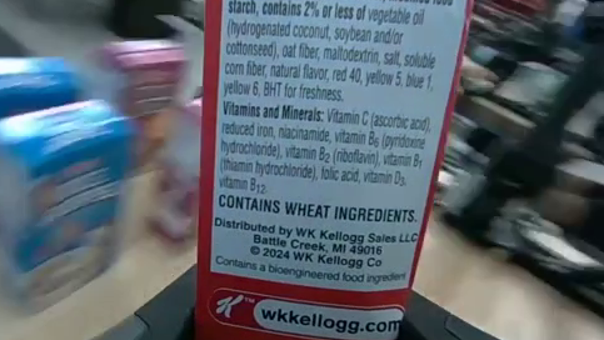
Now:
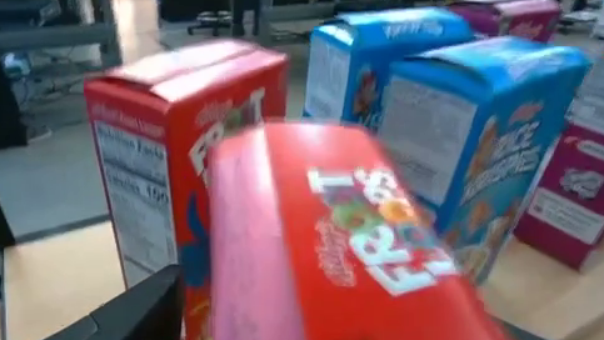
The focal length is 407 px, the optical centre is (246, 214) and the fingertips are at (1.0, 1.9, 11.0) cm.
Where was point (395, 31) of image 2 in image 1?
out of view
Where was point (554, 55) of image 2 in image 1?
[107, 126]
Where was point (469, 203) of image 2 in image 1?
[53, 225]
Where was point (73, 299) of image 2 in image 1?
out of view
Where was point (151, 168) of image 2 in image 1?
out of view
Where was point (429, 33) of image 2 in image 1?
[32, 87]
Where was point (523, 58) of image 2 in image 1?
[77, 130]
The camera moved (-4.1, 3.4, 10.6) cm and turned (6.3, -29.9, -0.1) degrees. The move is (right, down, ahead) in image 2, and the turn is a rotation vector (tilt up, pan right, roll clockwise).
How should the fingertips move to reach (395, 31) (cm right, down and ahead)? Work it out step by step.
Same point in image 1: out of view, so can't triangulate
Estimated depth ≈ 18.0 cm
Right of the camera ≈ 6.7 cm
Down from the camera ≈ -8.2 cm
From the fingertips = (right, down, depth) - fingertips = (6.7, -8.2, 18.0) - (1.0, 1.9, 11.0) = (5.7, -10.1, 7.0) cm
Is that point where the fingertips would close? no
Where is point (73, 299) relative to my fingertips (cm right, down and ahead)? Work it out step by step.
Same point in image 1: out of view, so can't triangulate
Estimated depth ≈ 21.8 cm
Right of the camera = (x - centre x) · depth / focal length = (73 - 246) · 21.8 / 407 = -9.3 cm
Down from the camera = (y - centre y) · depth / focal length = (299 - 214) · 21.8 / 407 = 4.6 cm
From the fingertips = (right, down, depth) - fingertips = (-9.3, 4.6, 21.8) - (1.0, 1.9, 11.0) = (-10.3, 2.7, 10.8) cm
Is that point where the fingertips would close? no
